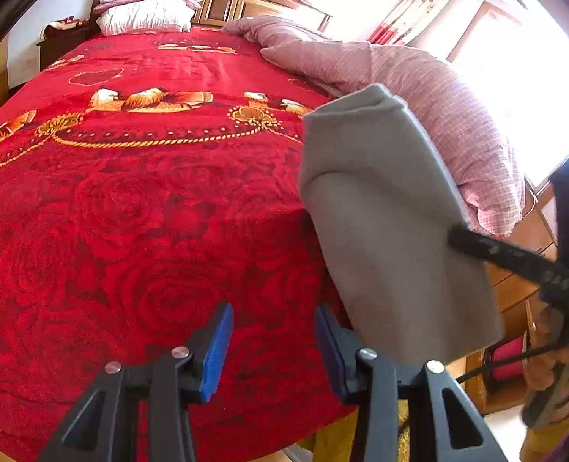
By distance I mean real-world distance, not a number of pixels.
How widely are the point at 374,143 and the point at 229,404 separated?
20.1 cm

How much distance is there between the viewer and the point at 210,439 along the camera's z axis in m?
0.093

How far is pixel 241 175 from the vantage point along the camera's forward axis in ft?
0.750

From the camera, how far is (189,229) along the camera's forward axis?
17.1cm

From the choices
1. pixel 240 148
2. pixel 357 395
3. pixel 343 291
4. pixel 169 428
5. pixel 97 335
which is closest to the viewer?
pixel 169 428

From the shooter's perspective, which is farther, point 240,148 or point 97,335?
point 240,148

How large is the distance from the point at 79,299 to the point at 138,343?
2.07 inches

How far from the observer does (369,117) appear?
0.146m

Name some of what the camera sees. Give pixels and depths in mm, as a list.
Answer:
- lifted pants (388,232): 157 mm
- bedspread (129,217): 153 mm

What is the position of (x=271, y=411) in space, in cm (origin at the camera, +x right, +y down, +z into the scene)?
(-0.7, 11.8, 11.9)

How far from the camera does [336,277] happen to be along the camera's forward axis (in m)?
0.189

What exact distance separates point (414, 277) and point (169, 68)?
23.27 inches

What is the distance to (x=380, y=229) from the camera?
0.525 feet

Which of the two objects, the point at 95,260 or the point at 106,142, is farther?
the point at 106,142

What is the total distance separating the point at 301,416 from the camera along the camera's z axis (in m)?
0.124

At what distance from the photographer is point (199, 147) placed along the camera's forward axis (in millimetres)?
232

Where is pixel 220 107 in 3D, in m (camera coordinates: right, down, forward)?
(-0.095, -0.190, 0.311)

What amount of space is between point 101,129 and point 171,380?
0.294 meters
